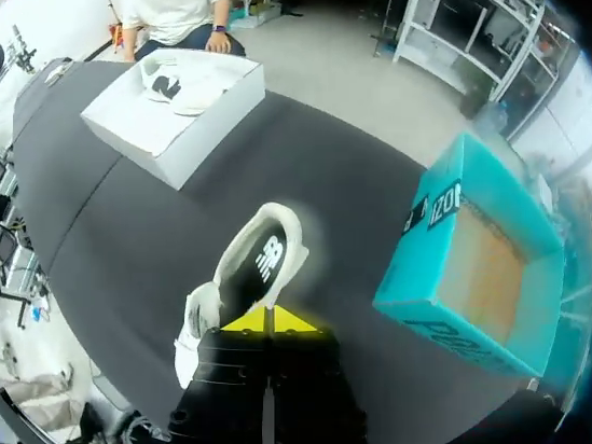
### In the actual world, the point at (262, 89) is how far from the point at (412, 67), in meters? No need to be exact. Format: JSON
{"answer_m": 2.48}

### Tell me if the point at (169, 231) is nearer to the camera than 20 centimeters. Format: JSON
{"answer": false}

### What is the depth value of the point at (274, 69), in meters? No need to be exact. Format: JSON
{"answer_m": 1.66}

